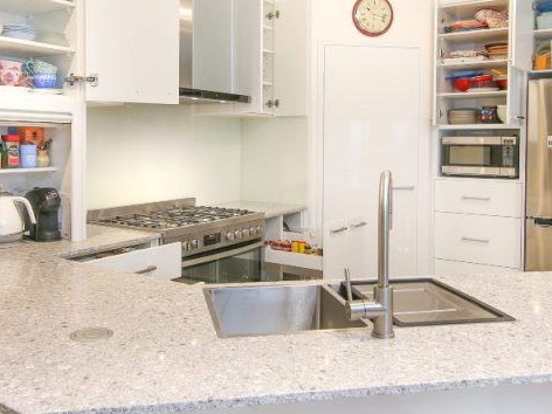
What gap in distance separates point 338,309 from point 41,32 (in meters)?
1.67

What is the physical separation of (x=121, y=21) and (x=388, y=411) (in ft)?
5.94

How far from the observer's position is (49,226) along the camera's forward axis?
2.14m

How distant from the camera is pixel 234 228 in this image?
2.93 metres

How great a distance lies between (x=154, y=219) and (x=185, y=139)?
75 centimetres

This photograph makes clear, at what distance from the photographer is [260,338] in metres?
1.17

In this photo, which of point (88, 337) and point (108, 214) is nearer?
point (88, 337)

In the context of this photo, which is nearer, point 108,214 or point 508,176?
point 108,214

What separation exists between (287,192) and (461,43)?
163cm

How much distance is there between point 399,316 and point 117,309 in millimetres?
704

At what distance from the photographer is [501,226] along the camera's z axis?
361 cm

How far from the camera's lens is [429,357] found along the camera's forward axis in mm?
1093

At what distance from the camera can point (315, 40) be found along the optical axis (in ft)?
11.3

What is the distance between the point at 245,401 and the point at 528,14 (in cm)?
325

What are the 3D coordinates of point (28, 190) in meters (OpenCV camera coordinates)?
(-1.05, -0.08, 2.26)

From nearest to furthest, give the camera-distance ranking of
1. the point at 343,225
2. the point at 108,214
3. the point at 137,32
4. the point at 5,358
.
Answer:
the point at 5,358 → the point at 137,32 → the point at 108,214 → the point at 343,225

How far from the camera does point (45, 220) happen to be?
6.98 feet

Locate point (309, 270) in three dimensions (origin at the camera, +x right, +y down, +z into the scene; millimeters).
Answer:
(190, 365, 3346)

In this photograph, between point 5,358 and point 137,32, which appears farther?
point 137,32

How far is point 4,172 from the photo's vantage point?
201cm

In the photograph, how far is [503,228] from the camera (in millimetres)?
3610

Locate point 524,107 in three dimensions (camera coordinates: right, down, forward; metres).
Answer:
(1.56, -0.64, 3.48)

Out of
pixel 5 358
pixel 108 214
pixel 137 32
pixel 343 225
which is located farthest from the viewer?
pixel 343 225
